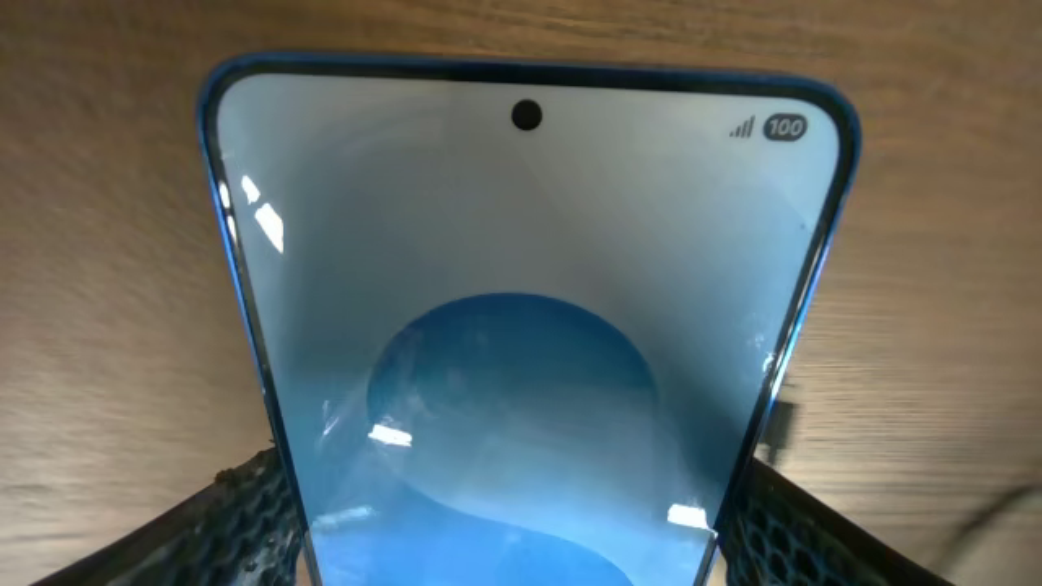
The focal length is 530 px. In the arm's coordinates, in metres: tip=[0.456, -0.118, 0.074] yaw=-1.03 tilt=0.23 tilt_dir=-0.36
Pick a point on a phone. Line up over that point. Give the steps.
Phone: pixel (526, 233)
Spot straight below the gripper: (517, 480)
Error right in the picture ≈ -0.002 m
Error up in the picture ≈ 0.048 m
Picture right, in the arm's axes = (cos(yaw), sin(yaw)) = (cos(-1.03), sin(-1.03)) = (0.515, -0.857)
Picture up, in the arm's axes = (-sin(yaw), cos(yaw)) = (0.857, 0.515)
Move = error right * picture right + error up * picture up = -0.002 * (0.515, -0.857) + 0.048 * (0.857, 0.515) = (0.040, 0.026) m
Goal = tip + move = (0.456, -0.118) + (0.040, 0.026) = (0.496, -0.092) m
Distance to move = sqrt(0.040^2 + 0.026^2) = 0.048 m
Lined up already (within 0.02 m)? 0.048 >= 0.02, so no
